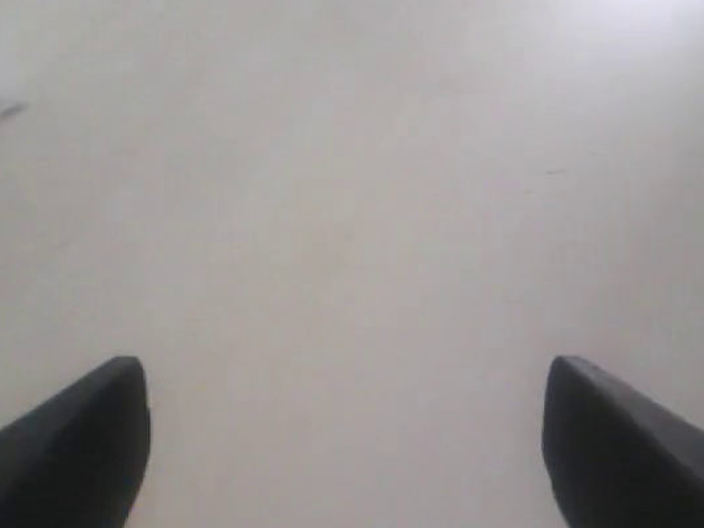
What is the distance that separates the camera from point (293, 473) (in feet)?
0.90

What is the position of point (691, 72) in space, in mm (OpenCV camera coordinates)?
(193, -109, 373)

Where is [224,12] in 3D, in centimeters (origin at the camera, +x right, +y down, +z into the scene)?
(-8.5, -16.7, 43.2)

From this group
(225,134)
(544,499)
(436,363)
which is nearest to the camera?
(544,499)

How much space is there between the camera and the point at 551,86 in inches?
14.80

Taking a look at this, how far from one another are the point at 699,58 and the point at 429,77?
155mm

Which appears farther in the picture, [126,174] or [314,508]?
[126,174]

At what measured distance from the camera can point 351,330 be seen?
305 mm

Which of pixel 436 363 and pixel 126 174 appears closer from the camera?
pixel 436 363

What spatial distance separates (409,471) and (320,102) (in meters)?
0.22

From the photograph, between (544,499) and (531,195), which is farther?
(531,195)

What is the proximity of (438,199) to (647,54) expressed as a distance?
0.525 ft

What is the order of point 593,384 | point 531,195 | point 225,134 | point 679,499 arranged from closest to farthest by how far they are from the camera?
point 679,499 → point 593,384 → point 531,195 → point 225,134

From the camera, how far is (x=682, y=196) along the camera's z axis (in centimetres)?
33.0

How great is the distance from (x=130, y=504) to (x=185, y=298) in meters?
0.22

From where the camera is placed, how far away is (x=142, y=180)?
36.1cm

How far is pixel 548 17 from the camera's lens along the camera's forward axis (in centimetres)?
40.6

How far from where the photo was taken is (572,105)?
0.37 m

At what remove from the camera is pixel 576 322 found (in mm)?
300

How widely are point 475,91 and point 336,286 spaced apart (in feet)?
0.49

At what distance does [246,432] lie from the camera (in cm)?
28.3

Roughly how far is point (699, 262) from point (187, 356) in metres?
0.24

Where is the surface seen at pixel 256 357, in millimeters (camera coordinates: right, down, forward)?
(-44, 43, 301)
